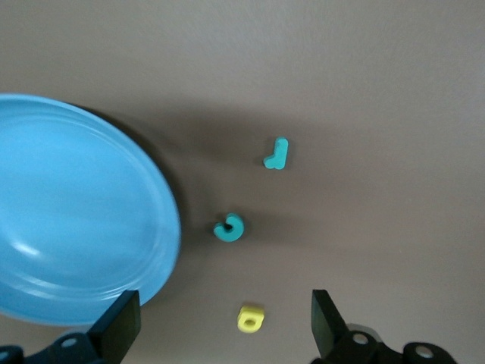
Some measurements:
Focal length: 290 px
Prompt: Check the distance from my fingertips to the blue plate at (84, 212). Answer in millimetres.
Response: about 151mm

